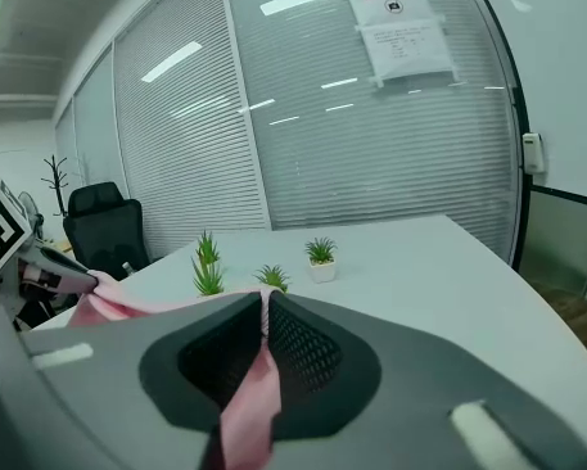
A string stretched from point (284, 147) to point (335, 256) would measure 19.2 inches.
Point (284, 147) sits 28.9 inches from the camera.
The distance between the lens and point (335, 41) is 20.4 inches.
